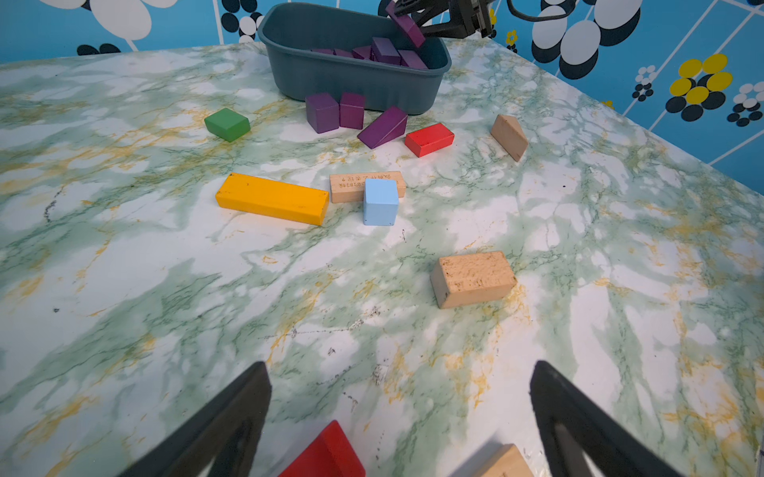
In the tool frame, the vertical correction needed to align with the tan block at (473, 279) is 4 centimeters down.
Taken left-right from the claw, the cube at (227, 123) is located 18 centimeters to the left.
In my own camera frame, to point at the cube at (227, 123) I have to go up.
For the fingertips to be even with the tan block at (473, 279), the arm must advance 11 centimeters.
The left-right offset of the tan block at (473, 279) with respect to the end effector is 6 centimeters to the right.
